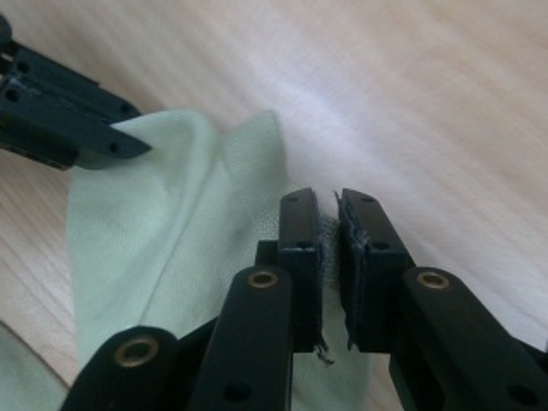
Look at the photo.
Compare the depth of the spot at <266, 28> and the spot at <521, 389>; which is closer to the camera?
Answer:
spot at <521, 389>
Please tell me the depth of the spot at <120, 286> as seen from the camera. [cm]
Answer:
11
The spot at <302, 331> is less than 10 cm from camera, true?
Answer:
Yes
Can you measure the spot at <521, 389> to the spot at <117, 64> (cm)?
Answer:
16
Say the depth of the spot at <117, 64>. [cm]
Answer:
15
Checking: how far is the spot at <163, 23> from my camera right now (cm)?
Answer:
16
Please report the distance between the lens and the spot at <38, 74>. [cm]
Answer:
9
